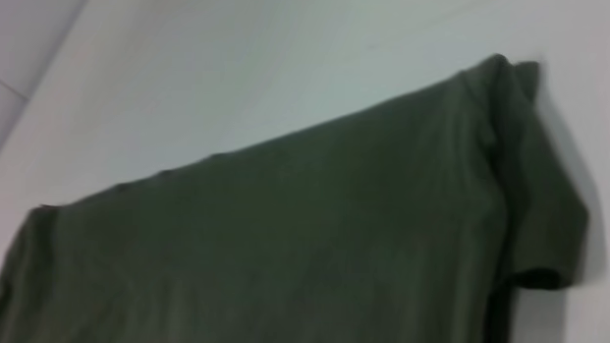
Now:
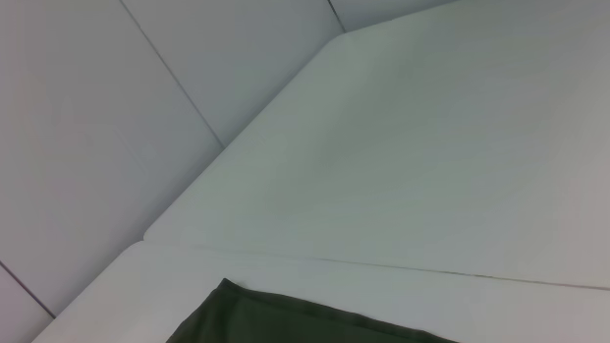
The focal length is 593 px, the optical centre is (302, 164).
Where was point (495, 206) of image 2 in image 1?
[255, 35]
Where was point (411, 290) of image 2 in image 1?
[198, 132]
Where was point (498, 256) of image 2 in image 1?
[261, 71]
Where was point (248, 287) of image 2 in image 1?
[64, 204]
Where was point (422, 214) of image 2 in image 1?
[201, 69]
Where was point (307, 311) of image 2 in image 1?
[117, 192]
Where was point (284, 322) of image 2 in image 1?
[99, 212]
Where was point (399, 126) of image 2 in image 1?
[172, 7]
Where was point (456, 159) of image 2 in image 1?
[221, 12]
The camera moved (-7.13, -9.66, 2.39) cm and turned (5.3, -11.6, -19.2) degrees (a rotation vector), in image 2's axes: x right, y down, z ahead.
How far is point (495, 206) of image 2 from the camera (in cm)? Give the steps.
In image 1: (255, 35)
Lens distortion: small
Without the rotation = (255, 35) rotated by (-5.3, 11.6, 19.2) degrees = (409, 101)
Disparity in y = 101 - 206 = -105 px
Pixels from centre = 101 - 164 = -63 px
Depth = (focal length · move down - pixels from centre · move ahead) / disparity = (593 · (-9.66) - (-63) · 2.39) / (-105) = (-5728.38 - (-150.57)) / (-105) = -5577.81 / (-105) = 53.1 cm
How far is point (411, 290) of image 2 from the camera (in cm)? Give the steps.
In image 1: (198, 132)
Lens distortion: small
Without the rotation = (198, 132) rotated by (-5.3, 11.6, 19.2) degrees = (324, 174)
Disparity in y = 174 - 290 = -116 px
Pixels from centre = 174 - 164 = 10 px
Depth = (focal length · move down - pixels from centre · move ahead) / disparity = (593 · (-9.66) - 10 · 2.39) / (-116) = (-5728.38 - 23.9) / (-116) = -5752.28 / (-116) = 49.6 cm
